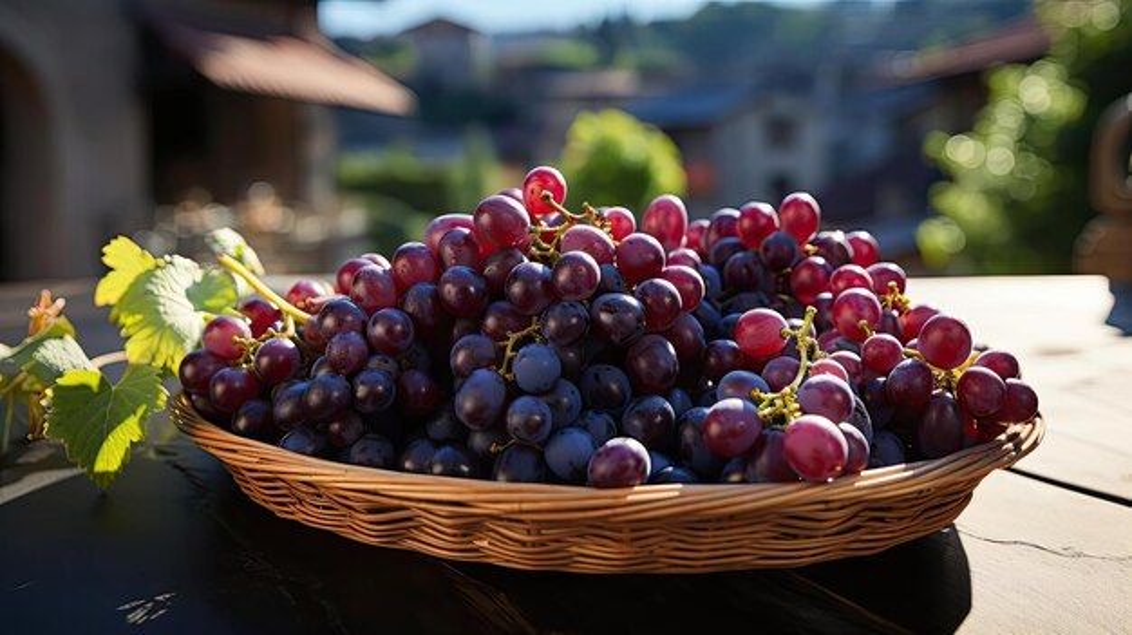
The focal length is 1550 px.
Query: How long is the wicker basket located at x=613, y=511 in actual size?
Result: 29.5 cm
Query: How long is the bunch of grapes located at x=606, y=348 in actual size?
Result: 31.9 cm
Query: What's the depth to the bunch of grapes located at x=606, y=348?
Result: 60.6 cm
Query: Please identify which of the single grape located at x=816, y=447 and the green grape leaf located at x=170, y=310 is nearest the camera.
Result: the single grape
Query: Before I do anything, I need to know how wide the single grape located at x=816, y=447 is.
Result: 2.4 cm
